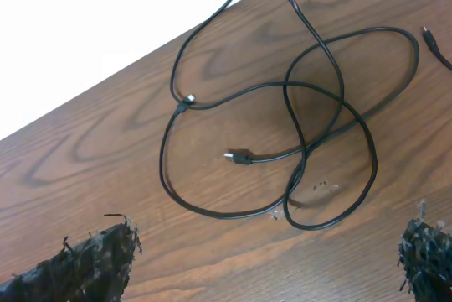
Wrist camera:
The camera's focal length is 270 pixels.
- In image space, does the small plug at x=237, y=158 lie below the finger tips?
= no
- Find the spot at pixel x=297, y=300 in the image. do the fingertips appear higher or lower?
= higher
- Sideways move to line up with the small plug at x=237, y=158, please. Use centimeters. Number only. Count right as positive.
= -3
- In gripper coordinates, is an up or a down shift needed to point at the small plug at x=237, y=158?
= down
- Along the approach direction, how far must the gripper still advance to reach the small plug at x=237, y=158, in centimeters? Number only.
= 22
